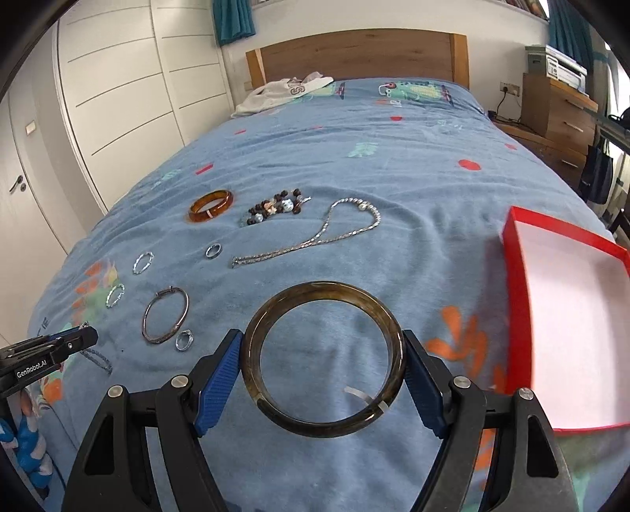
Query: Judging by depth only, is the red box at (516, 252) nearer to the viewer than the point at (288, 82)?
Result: yes
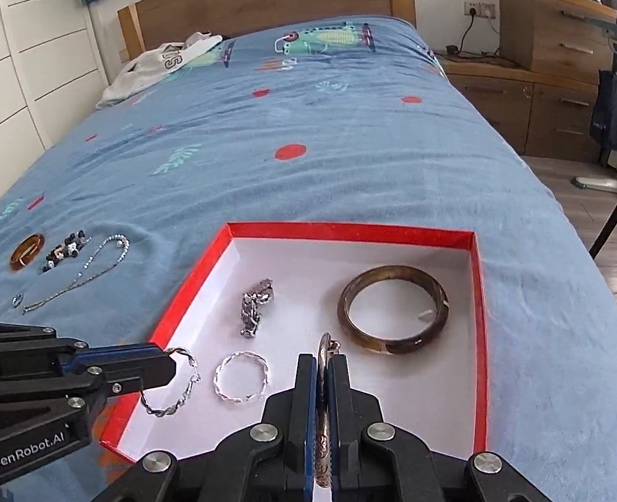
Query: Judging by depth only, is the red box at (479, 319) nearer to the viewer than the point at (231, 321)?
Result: yes
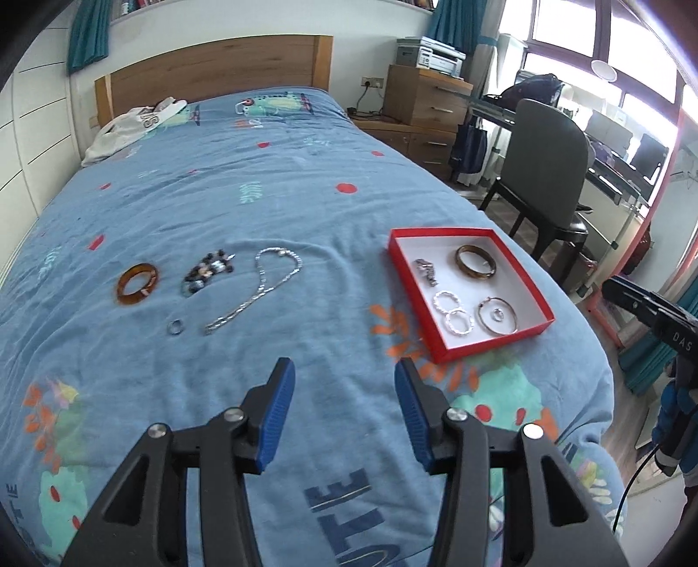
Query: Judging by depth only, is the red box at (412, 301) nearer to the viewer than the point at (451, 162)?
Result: yes
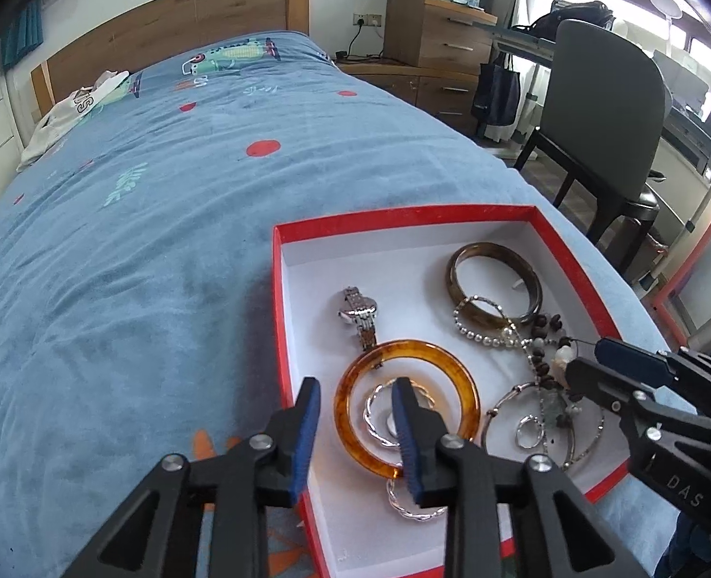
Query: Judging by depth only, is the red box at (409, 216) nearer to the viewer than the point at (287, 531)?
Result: no
